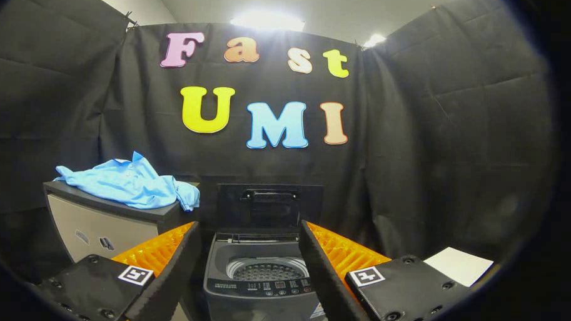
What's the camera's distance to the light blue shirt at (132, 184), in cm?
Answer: 34.6 centimetres
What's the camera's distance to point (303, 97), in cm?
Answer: 119.2 centimetres
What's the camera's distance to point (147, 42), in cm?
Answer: 87.6 centimetres
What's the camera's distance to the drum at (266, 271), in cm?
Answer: 58.7 centimetres
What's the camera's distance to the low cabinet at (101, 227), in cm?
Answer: 27.5 centimetres
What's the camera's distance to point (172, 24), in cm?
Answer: 95.1 centimetres
